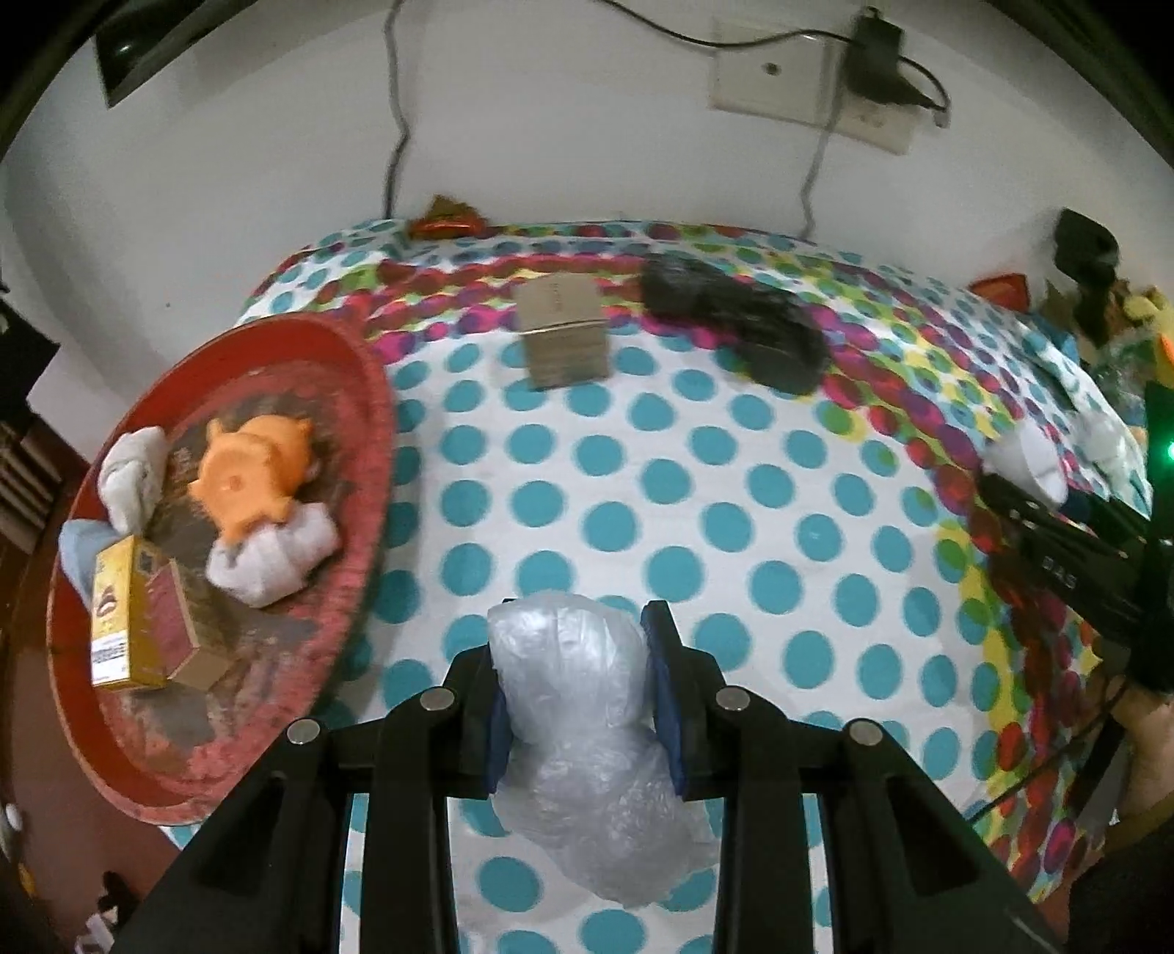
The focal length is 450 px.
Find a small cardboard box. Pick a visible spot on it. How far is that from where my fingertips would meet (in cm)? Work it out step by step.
Where the fingertips would meet: at (584, 616), depth ≈ 13.1 cm
Small cardboard box: at (566, 338), depth ≈ 21.1 cm
Ahead = object depth - fingertip depth = 21.1 - 13.1 = 8.0 cm
Right of the fingertips ≈ -0.9 cm
Down from the fingertips ≈ -11.2 cm
Straight-line distance = √(ahead² + right² + down²) = √(8.0² + (-0.9)² + (-11.2)²) = 13.8 cm
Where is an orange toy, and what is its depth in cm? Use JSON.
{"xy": [250, 478], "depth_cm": 15.6}
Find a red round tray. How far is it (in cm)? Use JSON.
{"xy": [353, 441], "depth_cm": 22.8}
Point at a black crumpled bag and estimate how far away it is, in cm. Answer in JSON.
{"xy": [734, 323], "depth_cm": 20.7}
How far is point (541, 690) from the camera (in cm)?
9.1
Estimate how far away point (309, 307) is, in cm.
28.9
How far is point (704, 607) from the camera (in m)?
0.17
